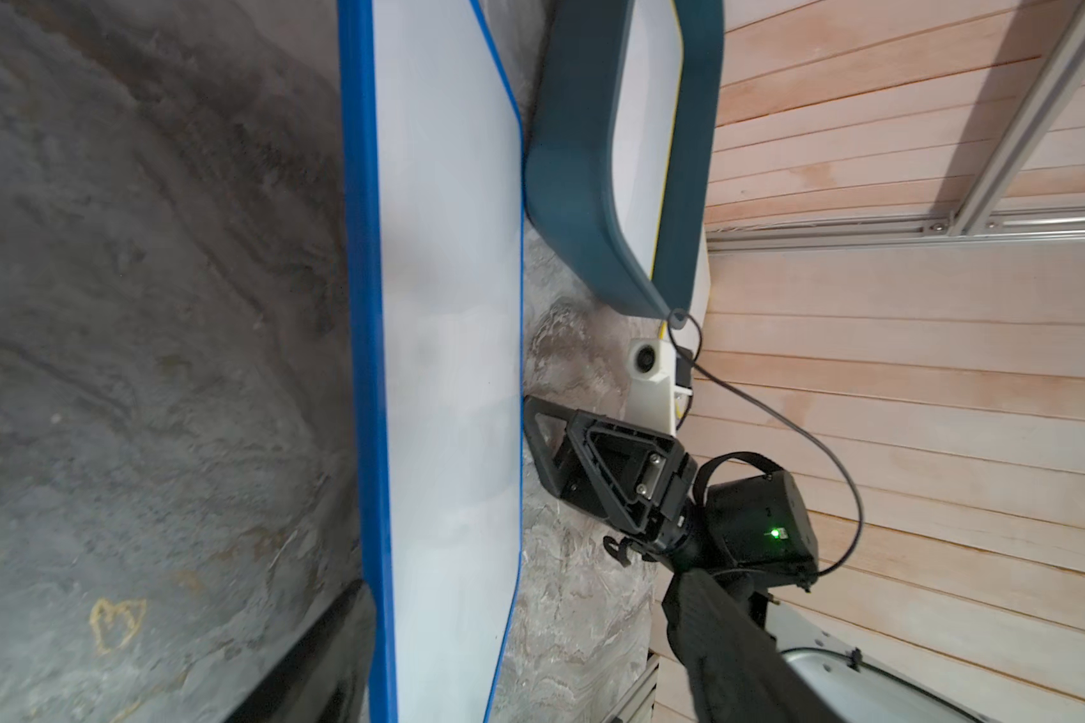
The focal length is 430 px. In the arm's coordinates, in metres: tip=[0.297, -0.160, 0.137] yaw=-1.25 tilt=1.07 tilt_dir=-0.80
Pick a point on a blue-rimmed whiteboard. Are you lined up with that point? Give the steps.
Blue-rimmed whiteboard: at (432, 636)
Spot straight below the gripper: (395, 540)
Offset right in the picture ≈ 0.025 m
Offset up in the picture ≈ -0.046 m
Picture right, in the arm's axes = (cos(yaw), sin(yaw)) = (cos(-1.25), sin(-1.25)) = (0.315, -0.949)
Picture up, in the arm's axes = (-sin(yaw), cos(yaw)) = (0.949, 0.315)
Move = offset right × picture right + offset up × picture up = 0.025 × (0.315, -0.949) + (-0.046) × (0.949, 0.315) = (-0.036, -0.038) m
Goal = tip + move = (0.297, -0.160) + (-0.036, -0.038) = (0.261, -0.198) m
Length of the move = √((-0.036)² + (-0.038)²) = 0.052 m
Lined up (within 0.02 m)? 0.052 ≥ 0.02, so no
